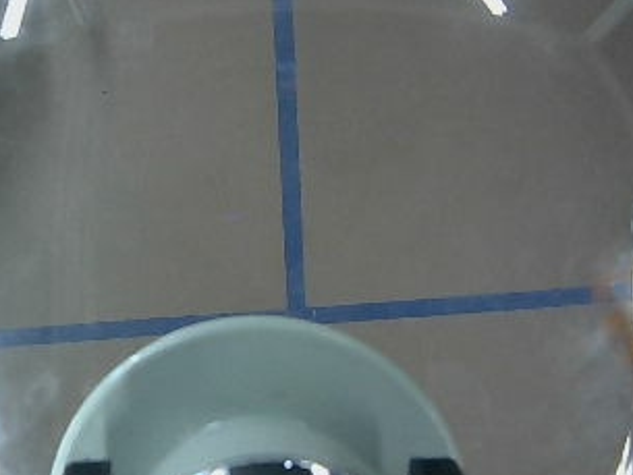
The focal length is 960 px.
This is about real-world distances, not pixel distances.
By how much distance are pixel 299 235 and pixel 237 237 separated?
33 millimetres

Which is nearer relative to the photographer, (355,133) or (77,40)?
(77,40)

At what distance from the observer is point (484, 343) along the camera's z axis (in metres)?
0.542

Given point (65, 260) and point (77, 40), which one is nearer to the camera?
point (77, 40)

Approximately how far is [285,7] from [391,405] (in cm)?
33.7

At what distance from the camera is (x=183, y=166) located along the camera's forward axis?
49.3 centimetres

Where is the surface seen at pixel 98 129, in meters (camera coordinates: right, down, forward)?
(-0.109, -0.054, 0.473)

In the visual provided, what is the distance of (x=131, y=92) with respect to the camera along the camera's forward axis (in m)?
0.471

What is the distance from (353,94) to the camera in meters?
0.491

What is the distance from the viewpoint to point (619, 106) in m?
0.454

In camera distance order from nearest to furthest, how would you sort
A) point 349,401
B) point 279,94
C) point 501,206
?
point 349,401 < point 279,94 < point 501,206

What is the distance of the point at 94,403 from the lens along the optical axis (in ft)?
0.516

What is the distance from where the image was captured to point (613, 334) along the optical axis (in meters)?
0.514

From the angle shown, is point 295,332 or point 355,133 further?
point 355,133

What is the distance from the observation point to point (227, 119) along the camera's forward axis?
48.8 cm

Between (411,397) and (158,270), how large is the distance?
0.350 m

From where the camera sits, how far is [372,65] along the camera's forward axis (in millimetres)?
488

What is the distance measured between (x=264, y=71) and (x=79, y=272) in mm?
142

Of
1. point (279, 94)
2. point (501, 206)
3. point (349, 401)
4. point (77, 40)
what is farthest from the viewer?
point (501, 206)

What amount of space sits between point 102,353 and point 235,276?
82 millimetres

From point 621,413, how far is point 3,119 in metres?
0.334

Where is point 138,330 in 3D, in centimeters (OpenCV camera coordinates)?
(-9.6, 5.0, 51.5)

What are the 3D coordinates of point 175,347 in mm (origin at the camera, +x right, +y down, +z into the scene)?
(-24, 19, 162)
